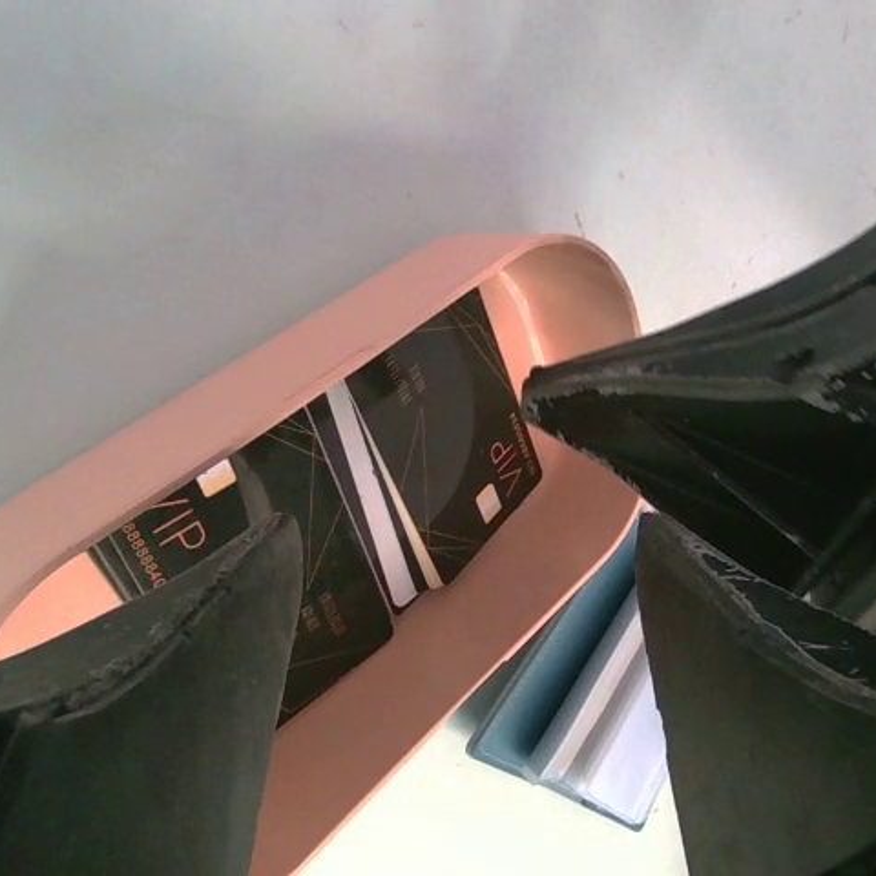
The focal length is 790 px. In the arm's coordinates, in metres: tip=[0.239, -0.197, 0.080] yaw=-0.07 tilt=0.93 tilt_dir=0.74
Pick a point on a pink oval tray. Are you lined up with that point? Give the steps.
Pink oval tray: pixel (245, 384)
Where the gripper would land if it went straight down: (293, 463)
Error right in the image ~ -0.019 m
Error up in the image ~ 0.025 m
Image right, in the arm's axes = (cos(yaw), sin(yaw)) = (cos(-0.07), sin(-0.07)) = (0.998, -0.070)
Image up, in the arm's axes = (-sin(yaw), cos(yaw)) = (0.070, 0.998)
Move = error right * image right + error up * image up = -0.019 * (0.998, -0.070) + 0.025 * (0.070, 0.998) = (-0.017, 0.026) m
Goal = tip + move = (0.239, -0.197) + (-0.017, 0.026) = (0.222, -0.171) m
Length of the move = sqrt((-0.017)**2 + 0.026**2) = 0.031 m
Lined up (within 0.02 m)? 0.031 >= 0.02, so no
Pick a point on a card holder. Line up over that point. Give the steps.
Card holder: pixel (592, 712)
Where the gripper would land if it went straight down: (293, 463)
Error right in the image ~ 0.113 m
Error up in the image ~ -0.119 m
Image right, in the arm's axes = (cos(yaw), sin(yaw)) = (cos(-0.07), sin(-0.07)) = (0.998, -0.070)
Image up, in the arm's axes = (-sin(yaw), cos(yaw)) = (0.070, 0.998)
Move = error right * image right + error up * image up = 0.113 * (0.998, -0.070) + (-0.119) * (0.070, 0.998) = (0.104, -0.127) m
Goal = tip + move = (0.239, -0.197) + (0.104, -0.127) = (0.343, -0.324) m
Length of the move = sqrt(0.104**2 + (-0.127)**2) = 0.164 m
Already lined up (within 0.02 m)? 0.164 >= 0.02, so no
